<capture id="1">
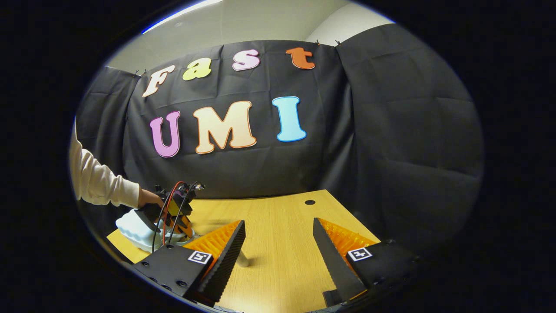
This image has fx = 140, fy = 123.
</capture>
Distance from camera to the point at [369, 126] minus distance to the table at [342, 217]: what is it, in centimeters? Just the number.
25.9

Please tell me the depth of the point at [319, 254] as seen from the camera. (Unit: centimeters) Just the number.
33.0

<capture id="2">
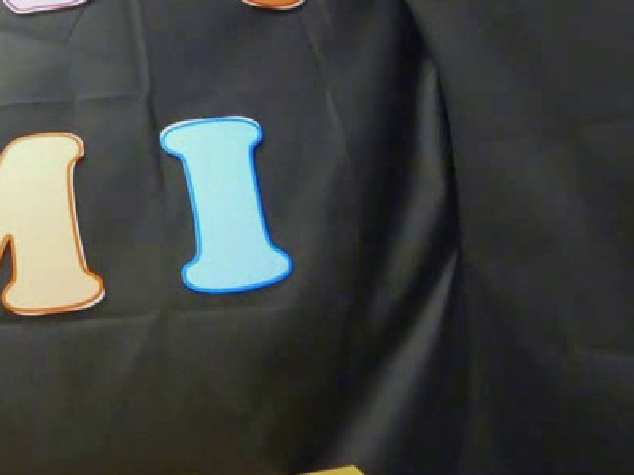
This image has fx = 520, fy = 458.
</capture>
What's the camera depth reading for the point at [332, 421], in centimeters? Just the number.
87.1

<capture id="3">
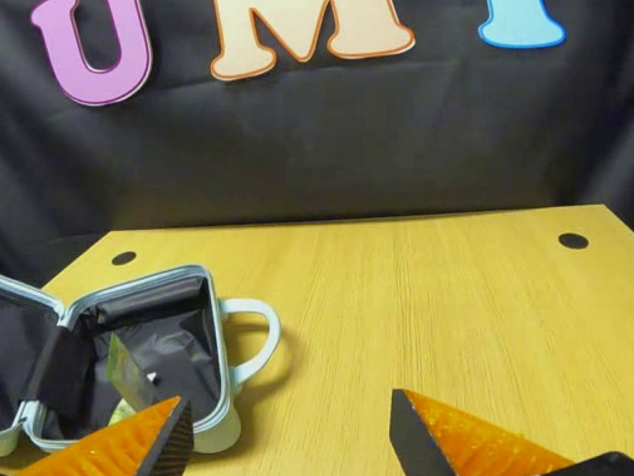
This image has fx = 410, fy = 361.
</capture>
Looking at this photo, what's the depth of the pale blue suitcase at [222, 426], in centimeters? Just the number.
32.8

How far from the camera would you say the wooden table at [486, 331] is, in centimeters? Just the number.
49.4

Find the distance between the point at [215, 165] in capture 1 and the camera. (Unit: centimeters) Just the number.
77.7

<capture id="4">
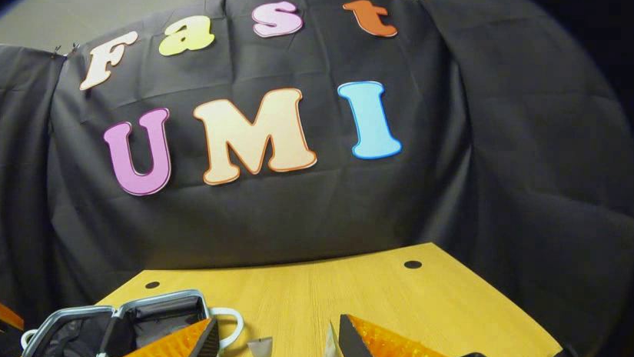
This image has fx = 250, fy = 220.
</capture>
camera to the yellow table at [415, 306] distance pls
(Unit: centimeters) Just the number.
48.3

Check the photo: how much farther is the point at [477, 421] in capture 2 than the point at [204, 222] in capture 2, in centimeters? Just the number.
16.9

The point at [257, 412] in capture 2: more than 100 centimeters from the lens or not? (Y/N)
N.

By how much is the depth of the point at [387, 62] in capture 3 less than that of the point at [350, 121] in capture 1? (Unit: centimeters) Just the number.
22.1

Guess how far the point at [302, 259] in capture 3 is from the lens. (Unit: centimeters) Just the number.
71.9

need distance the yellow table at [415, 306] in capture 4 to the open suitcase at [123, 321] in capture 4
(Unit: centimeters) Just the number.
70.1

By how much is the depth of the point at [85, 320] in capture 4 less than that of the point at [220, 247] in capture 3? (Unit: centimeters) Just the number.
48.9

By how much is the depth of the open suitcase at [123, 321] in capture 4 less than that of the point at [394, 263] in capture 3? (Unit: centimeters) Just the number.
33.5

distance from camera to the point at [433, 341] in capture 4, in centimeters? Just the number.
34.4

